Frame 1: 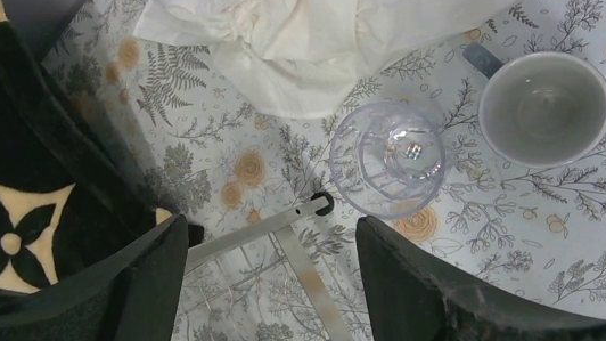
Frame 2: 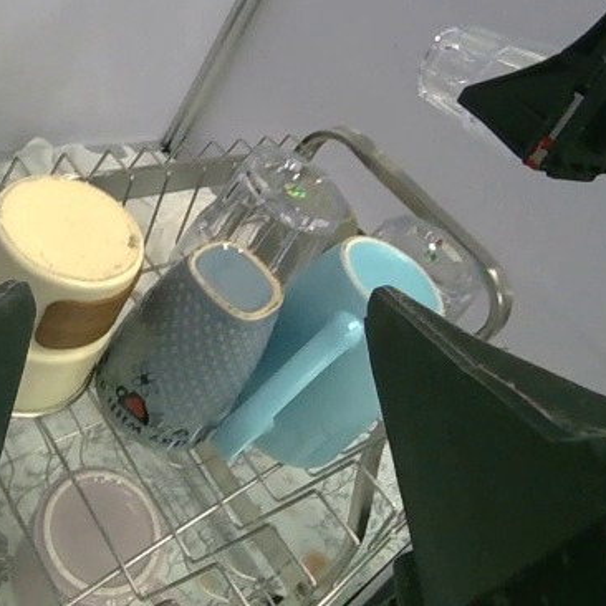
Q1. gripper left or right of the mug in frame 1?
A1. Left.

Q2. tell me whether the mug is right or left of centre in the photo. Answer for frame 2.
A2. Left.

